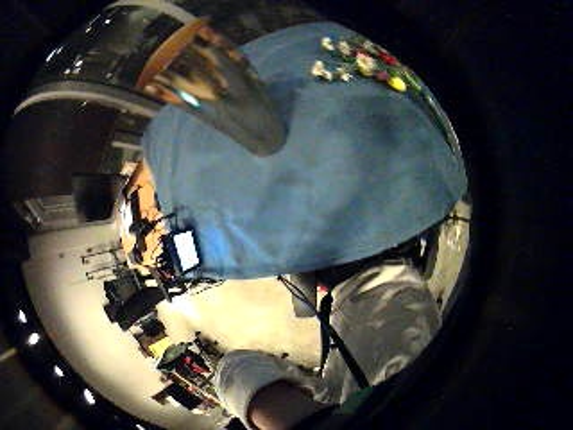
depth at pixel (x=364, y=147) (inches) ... 8
